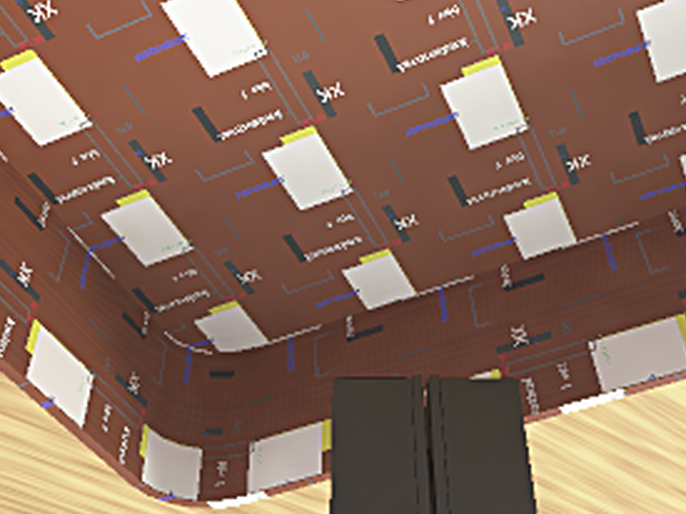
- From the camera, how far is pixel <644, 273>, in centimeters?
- I'd say 26.0 centimeters.
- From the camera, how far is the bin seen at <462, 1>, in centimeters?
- I'd say 21.7 centimeters.
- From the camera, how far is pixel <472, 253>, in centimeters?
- I'd say 28.0 centimeters.
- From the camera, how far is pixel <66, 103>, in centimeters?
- I'd say 23.6 centimeters.
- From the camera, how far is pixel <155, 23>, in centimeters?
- I'd say 22.0 centimeters.
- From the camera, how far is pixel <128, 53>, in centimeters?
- I'd say 22.6 centimeters.
